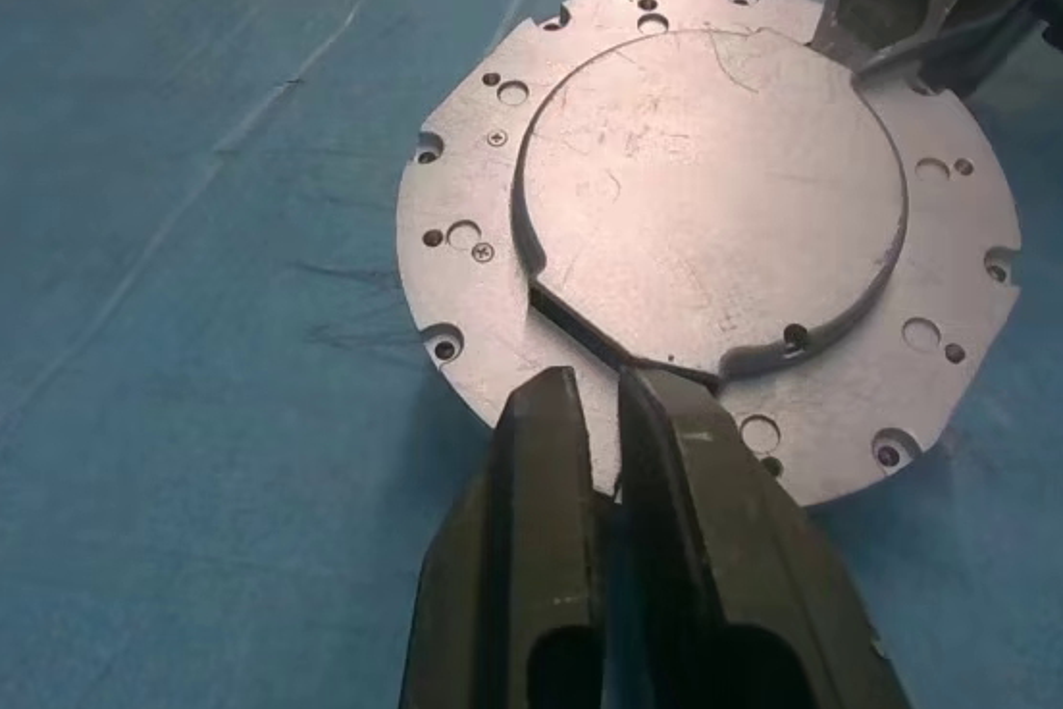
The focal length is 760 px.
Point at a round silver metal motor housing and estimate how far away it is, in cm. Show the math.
Pixel: (657, 183)
Edge pixels: (453, 95), (960, 397)
Span in pixels = √((960 - 453)² + (397 - 95)²) = 590 px
Physical span ≈ 9.3 cm
Distance from the camera = focal length · physical span / span in pixels = 760 · 9.3 / 590 = 12.0 cm
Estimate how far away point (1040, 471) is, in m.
0.128
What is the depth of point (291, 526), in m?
0.134
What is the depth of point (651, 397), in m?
0.091
